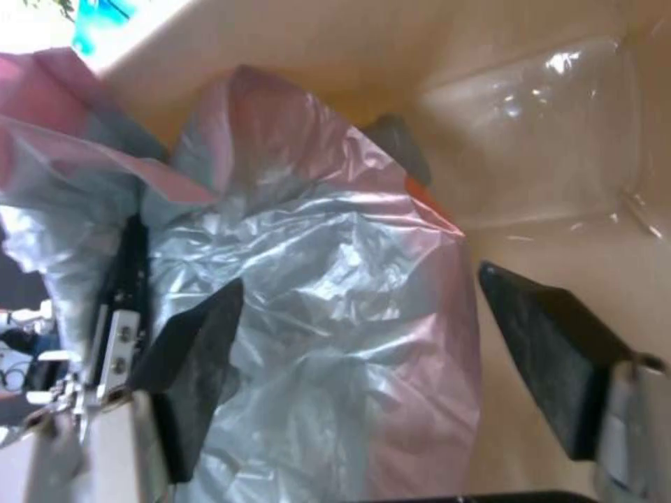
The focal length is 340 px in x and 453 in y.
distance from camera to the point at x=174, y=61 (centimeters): 17.8
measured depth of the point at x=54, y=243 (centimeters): 13.5
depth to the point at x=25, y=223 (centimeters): 12.9
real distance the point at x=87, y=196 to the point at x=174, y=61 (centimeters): 7.1
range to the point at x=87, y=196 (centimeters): 14.2
